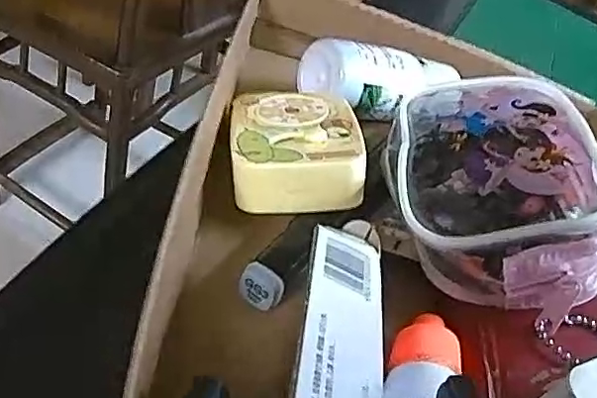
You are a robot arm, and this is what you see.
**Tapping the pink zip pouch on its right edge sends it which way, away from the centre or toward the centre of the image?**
Toward the centre.

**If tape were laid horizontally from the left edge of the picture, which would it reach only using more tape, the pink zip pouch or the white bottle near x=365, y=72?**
The pink zip pouch.

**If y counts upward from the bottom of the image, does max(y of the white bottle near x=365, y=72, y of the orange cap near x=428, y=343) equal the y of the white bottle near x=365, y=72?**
Yes.

